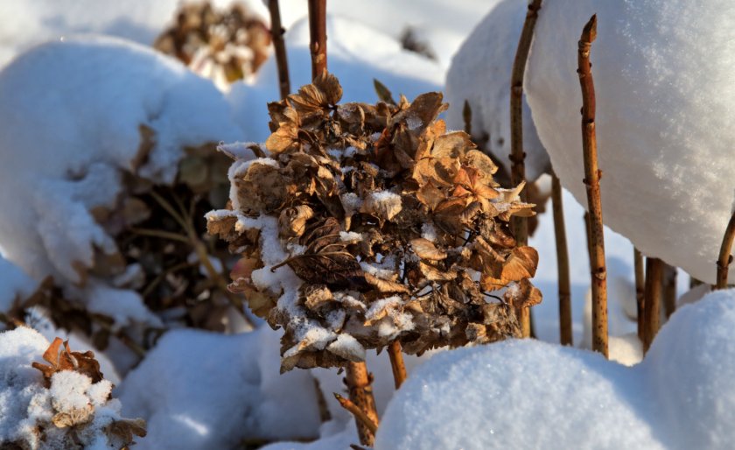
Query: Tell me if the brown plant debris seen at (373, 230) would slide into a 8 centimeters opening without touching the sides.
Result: no
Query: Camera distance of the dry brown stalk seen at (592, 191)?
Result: 67.0 centimeters
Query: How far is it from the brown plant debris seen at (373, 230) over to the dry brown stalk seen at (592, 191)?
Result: 12.3 centimeters
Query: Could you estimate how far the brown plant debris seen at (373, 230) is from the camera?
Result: 61.8 centimeters
